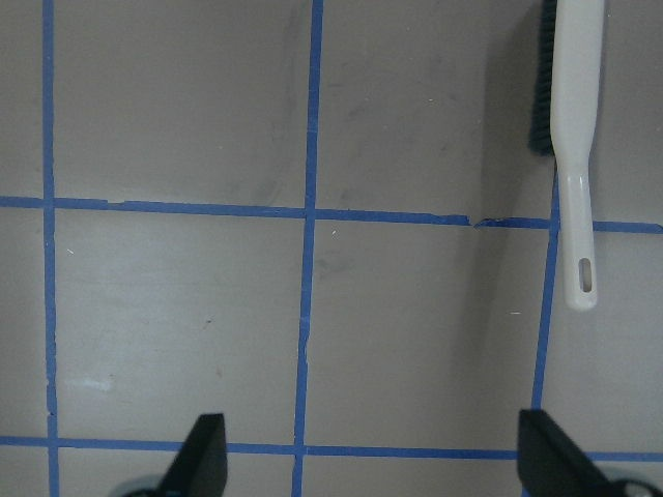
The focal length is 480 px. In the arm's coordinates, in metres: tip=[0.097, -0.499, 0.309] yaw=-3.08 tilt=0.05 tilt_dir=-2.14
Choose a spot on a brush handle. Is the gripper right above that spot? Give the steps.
Brush handle: at (578, 25)
Going straight down, the gripper lands at: (337, 293)
Offset right in the image ≈ 0.201 m
Offset up in the image ≈ 0.228 m
Image right, in the arm's axes = (cos(yaw), sin(yaw)) = (cos(-3.08), sin(-3.08)) = (-0.998, -0.062)
Image up, in the arm's axes = (-sin(yaw), cos(yaw)) = (0.062, -0.998)
Move = offset right · image right + offset up · image up = 0.201 · (-0.998, -0.062) + 0.228 · (0.062, -0.998) = (-0.186, -0.240) m
Goal = tip + move = (0.097, -0.499) + (-0.186, -0.240) = (-0.089, -0.739) m
Length of the move = √((-0.186)² + (-0.240)²) = 0.304 m
Lined up (within 0.02 m)? 0.304 ≥ 0.02, so no
